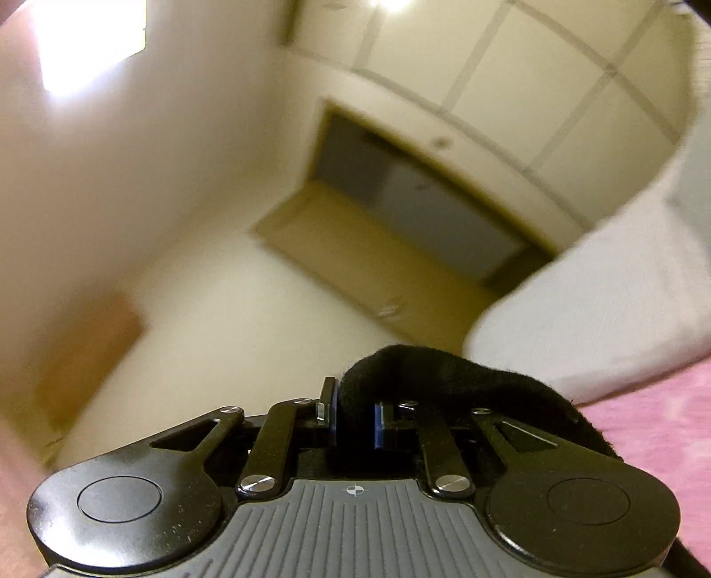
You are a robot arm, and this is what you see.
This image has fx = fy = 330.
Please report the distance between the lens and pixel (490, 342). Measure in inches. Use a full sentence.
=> From the viewpoint of this photo, pixel (490, 342) is 42.3 in away.
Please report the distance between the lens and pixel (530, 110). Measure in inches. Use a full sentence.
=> From the viewpoint of this photo, pixel (530, 110) is 50.4 in away.
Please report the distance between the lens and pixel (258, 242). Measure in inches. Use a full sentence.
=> From the viewpoint of this photo, pixel (258, 242) is 86.2 in away.
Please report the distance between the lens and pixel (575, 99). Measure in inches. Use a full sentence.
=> From the viewpoint of this photo, pixel (575, 99) is 43.0 in away.
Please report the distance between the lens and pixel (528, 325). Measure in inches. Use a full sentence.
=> From the viewpoint of this photo, pixel (528, 325) is 35.4 in away.
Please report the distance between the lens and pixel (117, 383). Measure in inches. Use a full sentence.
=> From the viewpoint of this photo, pixel (117, 383) is 57.8 in away.
